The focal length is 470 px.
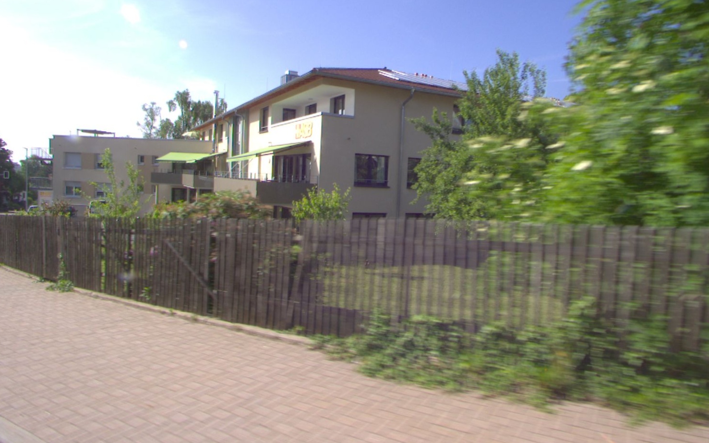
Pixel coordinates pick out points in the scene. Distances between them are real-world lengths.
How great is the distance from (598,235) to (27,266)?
11306 mm

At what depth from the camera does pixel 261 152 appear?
26.9 m

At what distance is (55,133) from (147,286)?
2073 inches

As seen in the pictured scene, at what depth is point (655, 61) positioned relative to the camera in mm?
3682

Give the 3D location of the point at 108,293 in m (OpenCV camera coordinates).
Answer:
(-3.94, 1.10, 7.68)

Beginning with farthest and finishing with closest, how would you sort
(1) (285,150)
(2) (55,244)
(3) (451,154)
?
(1) (285,150), (3) (451,154), (2) (55,244)

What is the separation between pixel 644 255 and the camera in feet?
10.3

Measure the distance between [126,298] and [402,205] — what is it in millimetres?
19151

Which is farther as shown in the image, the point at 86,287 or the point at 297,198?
the point at 297,198

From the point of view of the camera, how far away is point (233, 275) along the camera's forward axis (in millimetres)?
5680

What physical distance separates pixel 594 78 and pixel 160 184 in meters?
48.9

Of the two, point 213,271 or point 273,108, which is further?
point 273,108

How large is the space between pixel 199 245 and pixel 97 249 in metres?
2.89

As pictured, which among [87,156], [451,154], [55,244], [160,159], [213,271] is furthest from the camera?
[87,156]

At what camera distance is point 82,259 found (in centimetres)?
827

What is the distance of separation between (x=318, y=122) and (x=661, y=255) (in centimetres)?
2103

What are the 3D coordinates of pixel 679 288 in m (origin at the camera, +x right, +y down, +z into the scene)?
(2.35, 0.46, 3.37)

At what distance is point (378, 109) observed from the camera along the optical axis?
2412cm

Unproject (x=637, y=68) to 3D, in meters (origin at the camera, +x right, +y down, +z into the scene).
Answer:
(2.73, -1.41, 4.44)

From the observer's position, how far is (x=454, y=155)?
16171 mm

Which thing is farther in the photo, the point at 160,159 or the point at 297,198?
the point at 160,159

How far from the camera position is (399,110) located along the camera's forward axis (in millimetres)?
24617

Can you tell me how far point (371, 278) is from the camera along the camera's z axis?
14.5 feet
